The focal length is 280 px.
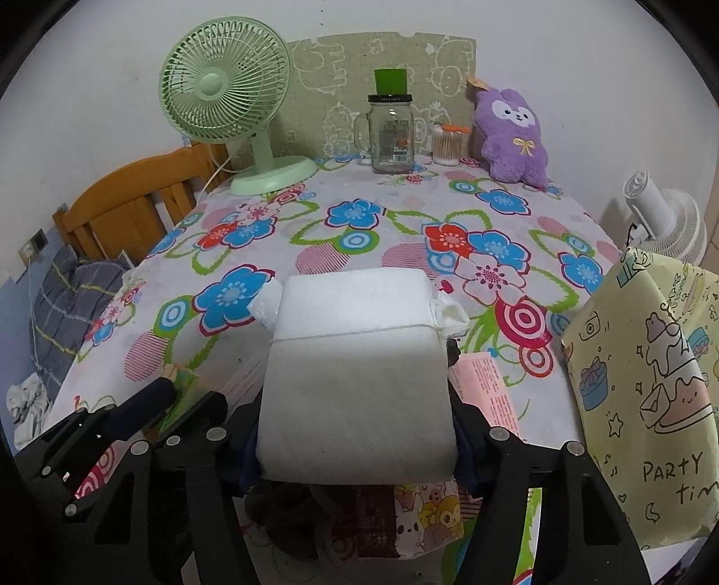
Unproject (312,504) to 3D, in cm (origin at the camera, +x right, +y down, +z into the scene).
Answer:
(-1.9, 8.3, 9.5)

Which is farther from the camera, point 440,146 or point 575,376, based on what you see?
point 440,146

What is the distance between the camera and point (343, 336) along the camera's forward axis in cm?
9.9

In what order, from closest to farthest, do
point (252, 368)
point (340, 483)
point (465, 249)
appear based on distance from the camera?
point (340, 483), point (252, 368), point (465, 249)

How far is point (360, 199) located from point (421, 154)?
26.9cm

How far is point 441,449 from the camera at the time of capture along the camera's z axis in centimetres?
7.4

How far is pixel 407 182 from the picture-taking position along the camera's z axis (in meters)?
0.397

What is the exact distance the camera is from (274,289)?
20.6cm

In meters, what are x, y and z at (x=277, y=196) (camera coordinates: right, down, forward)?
(-0.125, -0.176, 0.401)

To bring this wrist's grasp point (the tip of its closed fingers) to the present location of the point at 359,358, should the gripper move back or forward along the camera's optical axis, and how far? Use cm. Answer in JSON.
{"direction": "back", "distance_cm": 3.6}

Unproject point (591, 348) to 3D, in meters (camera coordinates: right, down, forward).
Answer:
(0.143, 0.024, 0.123)

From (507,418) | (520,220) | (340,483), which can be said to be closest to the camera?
(340,483)

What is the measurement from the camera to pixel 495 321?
0.195 meters

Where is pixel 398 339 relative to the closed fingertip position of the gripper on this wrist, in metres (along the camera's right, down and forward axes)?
(0.013, -0.026, -0.033)

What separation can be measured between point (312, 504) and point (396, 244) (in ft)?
0.783

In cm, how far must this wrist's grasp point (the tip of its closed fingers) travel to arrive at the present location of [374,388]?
4.5

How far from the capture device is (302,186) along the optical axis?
16.51 inches

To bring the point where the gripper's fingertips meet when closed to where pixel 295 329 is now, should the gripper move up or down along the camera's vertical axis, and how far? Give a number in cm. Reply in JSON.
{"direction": "up", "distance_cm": 2.9}

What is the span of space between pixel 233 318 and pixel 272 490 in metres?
0.156

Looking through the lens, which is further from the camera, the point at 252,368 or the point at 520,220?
the point at 520,220

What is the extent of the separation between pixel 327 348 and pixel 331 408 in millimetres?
22

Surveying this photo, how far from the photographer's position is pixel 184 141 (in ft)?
1.595

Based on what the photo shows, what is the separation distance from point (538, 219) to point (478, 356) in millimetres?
260

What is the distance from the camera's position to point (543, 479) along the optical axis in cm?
5.8

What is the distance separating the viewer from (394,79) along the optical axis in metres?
0.317

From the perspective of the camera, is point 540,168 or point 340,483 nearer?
point 340,483

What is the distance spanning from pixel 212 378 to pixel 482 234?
29.7 cm
